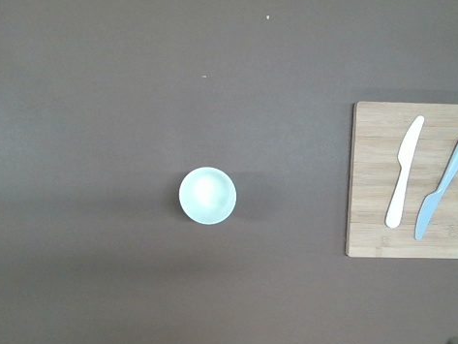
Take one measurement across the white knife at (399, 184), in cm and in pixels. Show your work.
True size ≈ 16.6 cm
Edges: (390, 227), (415, 120)
Size in the image = √((415 − 390)² + (227 − 120)²) = 110 px
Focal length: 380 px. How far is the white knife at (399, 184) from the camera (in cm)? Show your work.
Distance from the camera = focal length × true size ÷ size in the image = 380 × 16.6 ÷ 110 = 57.3 cm
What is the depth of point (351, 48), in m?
0.56
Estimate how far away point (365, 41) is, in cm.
55.5
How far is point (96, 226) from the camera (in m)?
0.58
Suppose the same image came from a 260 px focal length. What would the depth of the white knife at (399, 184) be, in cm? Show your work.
Distance from the camera = focal length × true size ÷ size in the image = 260 × 16.6 ÷ 110 = 39.2 cm
